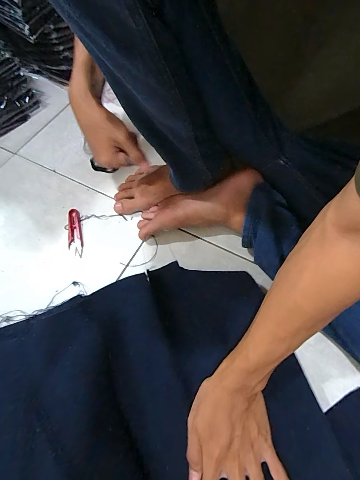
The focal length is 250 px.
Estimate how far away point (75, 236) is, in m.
0.461
